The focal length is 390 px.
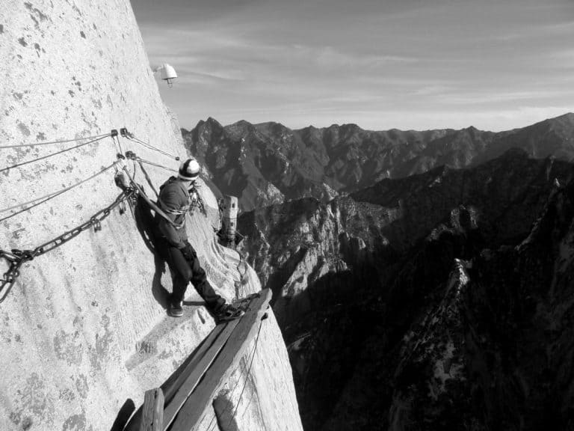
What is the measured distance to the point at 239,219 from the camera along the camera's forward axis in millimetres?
79750

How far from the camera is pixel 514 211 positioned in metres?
63.0

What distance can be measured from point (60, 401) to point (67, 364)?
0.33m

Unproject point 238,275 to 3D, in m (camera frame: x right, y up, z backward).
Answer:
(-1.14, -1.42, -9.25)

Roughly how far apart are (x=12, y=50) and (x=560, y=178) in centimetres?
7671

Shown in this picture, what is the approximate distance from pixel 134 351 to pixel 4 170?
2.62 m

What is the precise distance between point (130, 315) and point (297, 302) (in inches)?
2108

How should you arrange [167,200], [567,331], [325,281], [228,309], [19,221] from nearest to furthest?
[19,221]
[167,200]
[228,309]
[567,331]
[325,281]

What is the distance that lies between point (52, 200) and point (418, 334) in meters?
29.0

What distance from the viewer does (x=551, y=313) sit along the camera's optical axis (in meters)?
25.9

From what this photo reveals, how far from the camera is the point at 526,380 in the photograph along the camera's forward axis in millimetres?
25281

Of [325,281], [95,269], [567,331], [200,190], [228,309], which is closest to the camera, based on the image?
[95,269]

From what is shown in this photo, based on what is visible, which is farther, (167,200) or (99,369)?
(167,200)

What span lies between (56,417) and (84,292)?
1.19 meters

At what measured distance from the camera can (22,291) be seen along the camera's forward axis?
11.5 ft

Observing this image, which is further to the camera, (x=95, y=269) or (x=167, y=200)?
(x=167, y=200)

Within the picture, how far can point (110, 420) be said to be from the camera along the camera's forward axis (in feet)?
13.6

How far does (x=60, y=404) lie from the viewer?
12.1ft

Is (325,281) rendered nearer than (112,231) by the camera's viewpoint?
No

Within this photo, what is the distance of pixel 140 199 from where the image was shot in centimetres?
544

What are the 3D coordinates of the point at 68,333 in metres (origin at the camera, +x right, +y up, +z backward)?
(-2.17, -1.17, -3.88)

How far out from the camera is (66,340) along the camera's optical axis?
12.6 feet

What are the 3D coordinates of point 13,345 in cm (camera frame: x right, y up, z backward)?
(-234, -111, -334)
